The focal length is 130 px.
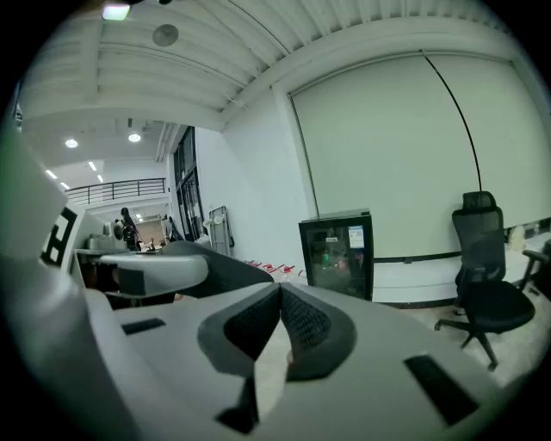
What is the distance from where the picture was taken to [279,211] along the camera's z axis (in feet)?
4.853

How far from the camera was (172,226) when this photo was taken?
460.1cm

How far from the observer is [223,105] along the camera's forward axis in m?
1.606

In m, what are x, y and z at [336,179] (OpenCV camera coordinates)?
(0.600, -0.401, 1.219)

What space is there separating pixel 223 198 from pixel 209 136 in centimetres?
137.2

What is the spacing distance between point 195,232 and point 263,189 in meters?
3.546

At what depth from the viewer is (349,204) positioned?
3.862 feet

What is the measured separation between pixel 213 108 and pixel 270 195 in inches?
71.75

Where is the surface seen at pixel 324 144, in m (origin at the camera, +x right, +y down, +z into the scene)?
(0.500, -0.793, 1.220)

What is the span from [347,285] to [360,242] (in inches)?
10.20

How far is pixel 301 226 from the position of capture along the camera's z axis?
2.381 feet

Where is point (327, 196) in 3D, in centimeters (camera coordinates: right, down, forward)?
(53.3, -23.5, 130.3)

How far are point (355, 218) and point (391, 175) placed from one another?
2.724ft

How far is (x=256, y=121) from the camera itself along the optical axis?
147.0cm

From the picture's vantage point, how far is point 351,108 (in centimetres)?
96.3

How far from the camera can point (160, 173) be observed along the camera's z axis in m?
4.924

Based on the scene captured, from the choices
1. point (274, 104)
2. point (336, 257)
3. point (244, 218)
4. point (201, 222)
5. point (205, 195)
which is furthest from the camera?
point (201, 222)

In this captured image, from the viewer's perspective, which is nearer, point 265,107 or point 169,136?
point 265,107

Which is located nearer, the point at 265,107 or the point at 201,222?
the point at 265,107

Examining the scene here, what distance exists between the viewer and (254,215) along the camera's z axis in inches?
68.22

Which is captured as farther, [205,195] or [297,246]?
[205,195]

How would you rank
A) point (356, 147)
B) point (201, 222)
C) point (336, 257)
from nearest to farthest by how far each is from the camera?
point (336, 257)
point (356, 147)
point (201, 222)

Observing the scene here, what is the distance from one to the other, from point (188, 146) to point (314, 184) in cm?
452.3
